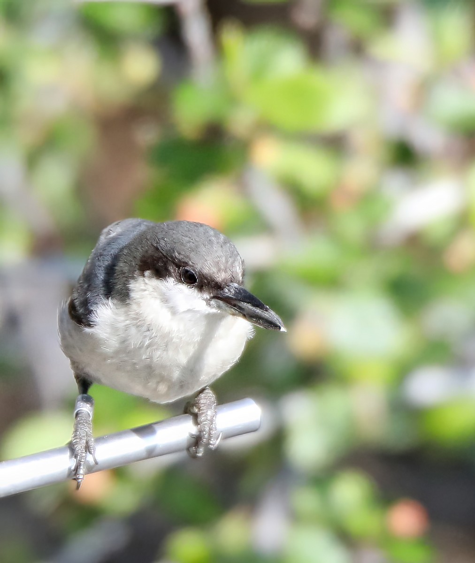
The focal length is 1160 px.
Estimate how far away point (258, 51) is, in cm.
33.7
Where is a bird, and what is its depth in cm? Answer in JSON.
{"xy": [157, 322], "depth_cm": 23.5}
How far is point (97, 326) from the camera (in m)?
0.24
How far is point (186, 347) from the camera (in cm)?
23.6
